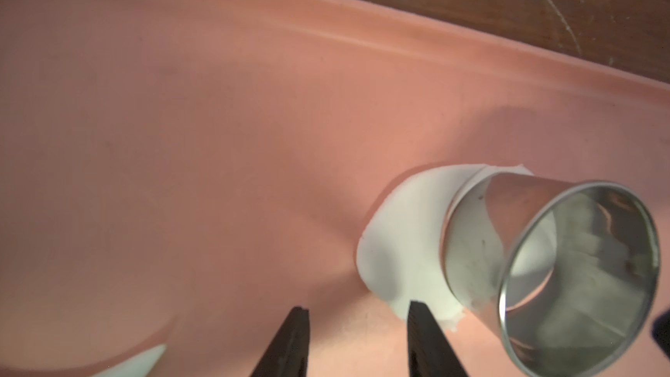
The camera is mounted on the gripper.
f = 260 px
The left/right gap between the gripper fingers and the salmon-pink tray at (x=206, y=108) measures 4.9 centimeters left.
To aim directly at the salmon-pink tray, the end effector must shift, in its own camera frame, up.
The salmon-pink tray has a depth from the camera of 9.1 centimeters.
